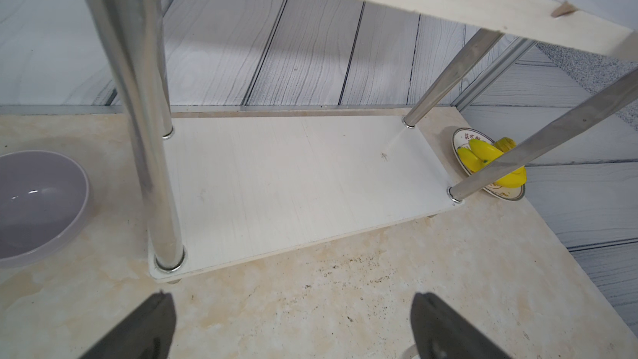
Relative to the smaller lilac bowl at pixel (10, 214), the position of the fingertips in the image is lower.
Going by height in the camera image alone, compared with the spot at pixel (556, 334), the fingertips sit higher.
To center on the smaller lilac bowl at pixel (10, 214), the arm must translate left.
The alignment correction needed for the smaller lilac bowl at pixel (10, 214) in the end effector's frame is 29.6 centimeters to the left and 9.0 centimeters down.
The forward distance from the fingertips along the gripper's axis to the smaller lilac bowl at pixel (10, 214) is 15.7 centimeters.
